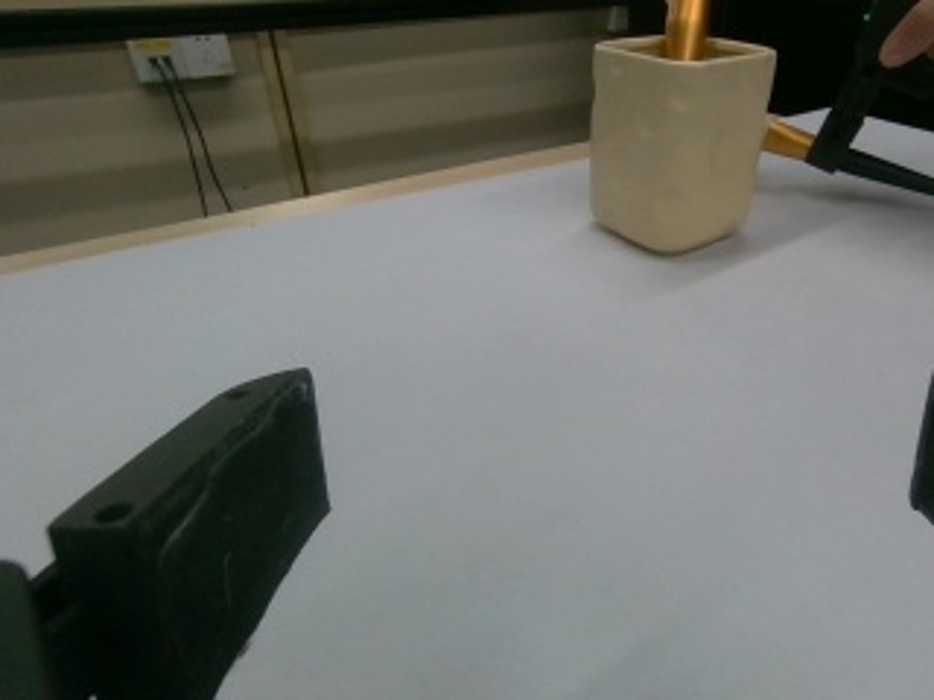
I'm wondering whether the cream square cup is less wide than 22 cm.
yes

the depth at the cream square cup? No need to be exact.
33 cm

